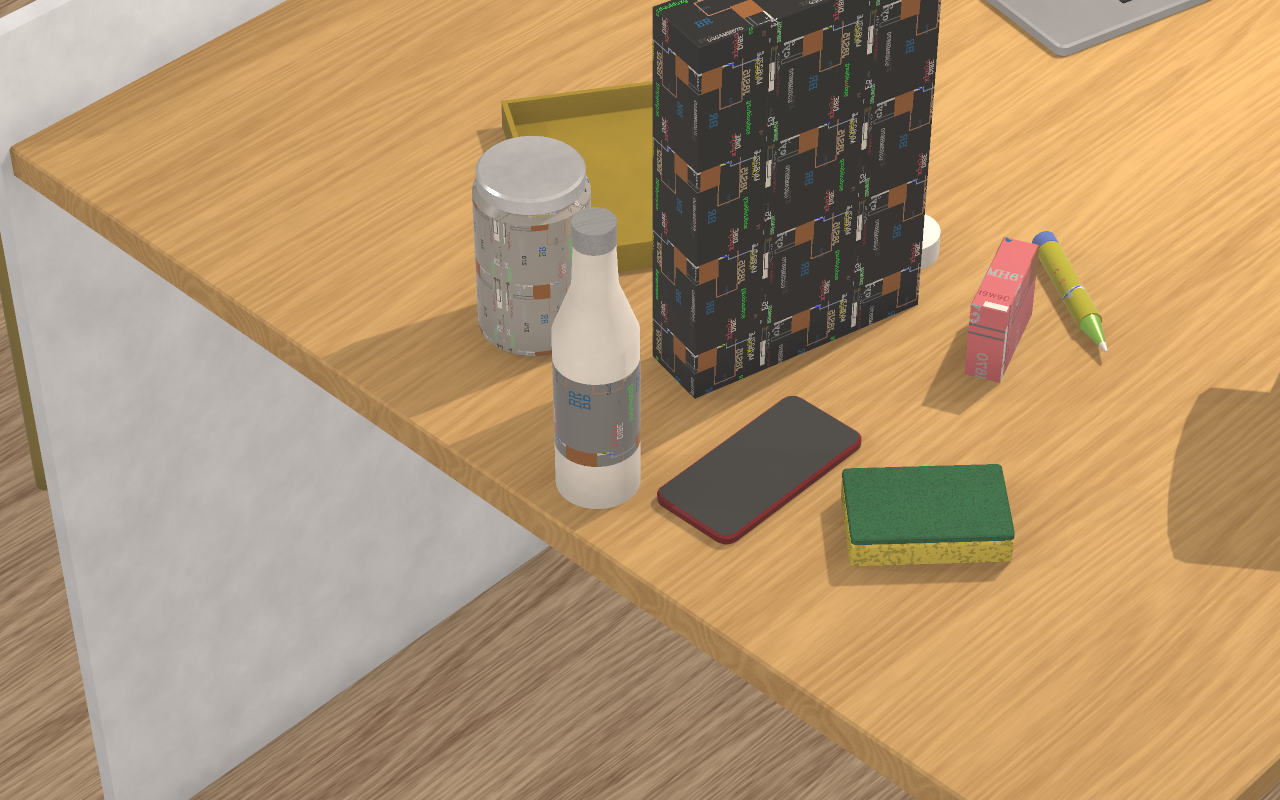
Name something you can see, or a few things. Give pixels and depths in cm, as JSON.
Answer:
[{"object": "marker", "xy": [1070, 287], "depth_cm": 222.9}, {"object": "sponge", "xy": [926, 515], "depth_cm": 203.0}]

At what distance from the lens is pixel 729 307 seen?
2.124 meters

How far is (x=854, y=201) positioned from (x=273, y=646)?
1070 millimetres

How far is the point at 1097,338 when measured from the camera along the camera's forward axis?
2.193 m

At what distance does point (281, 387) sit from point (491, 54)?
0.465 meters

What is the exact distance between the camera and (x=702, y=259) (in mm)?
2079

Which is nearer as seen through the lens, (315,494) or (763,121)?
(763,121)

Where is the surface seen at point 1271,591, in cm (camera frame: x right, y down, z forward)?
(42.8, 13.0, 201.3)

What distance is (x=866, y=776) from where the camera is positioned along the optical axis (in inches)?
118.87

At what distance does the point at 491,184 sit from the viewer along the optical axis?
83.18 inches

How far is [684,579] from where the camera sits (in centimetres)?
202.3

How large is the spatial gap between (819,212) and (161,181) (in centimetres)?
56.4

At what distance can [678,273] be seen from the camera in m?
2.108

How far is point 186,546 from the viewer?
9.200 feet

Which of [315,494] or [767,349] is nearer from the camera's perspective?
[767,349]

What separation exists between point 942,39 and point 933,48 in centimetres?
42.8

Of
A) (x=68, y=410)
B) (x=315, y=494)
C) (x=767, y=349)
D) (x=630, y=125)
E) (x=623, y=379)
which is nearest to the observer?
(x=623, y=379)

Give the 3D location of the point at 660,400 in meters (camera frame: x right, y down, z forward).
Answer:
(0.015, 0.000, 2.161)
